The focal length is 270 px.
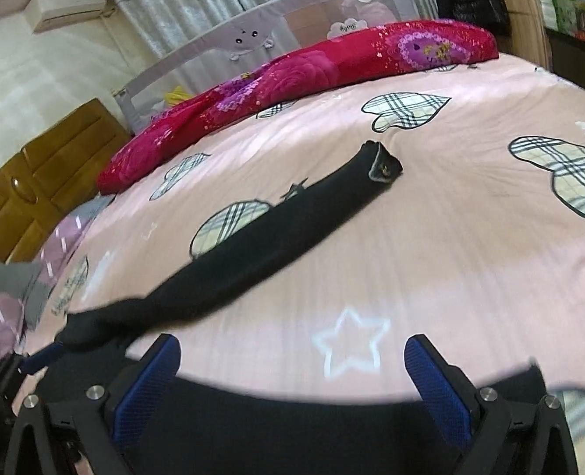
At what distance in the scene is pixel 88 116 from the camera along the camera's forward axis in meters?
1.225

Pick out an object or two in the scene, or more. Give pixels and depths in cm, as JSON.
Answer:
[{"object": "bed guard", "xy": [295, 36], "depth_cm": 125.8}]

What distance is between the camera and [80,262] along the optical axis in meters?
0.609

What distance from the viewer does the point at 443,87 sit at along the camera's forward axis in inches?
18.45

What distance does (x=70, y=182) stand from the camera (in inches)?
41.44

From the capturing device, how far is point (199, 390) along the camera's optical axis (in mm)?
195

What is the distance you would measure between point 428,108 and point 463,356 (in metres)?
0.446

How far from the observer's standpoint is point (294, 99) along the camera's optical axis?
2.381ft

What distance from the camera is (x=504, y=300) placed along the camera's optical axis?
15.3cm

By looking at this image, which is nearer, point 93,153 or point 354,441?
point 354,441

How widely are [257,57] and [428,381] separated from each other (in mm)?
1720

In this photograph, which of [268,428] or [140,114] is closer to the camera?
[268,428]

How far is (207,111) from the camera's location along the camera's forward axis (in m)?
0.794

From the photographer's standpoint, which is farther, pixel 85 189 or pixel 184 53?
pixel 184 53

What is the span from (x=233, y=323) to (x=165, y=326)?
103mm

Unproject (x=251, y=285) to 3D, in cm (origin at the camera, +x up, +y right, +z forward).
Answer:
(-5.0, -4.3, 27.9)

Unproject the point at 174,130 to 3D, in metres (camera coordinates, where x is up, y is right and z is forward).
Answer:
(0.383, -0.409, 0.831)

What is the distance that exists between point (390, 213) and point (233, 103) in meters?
0.689
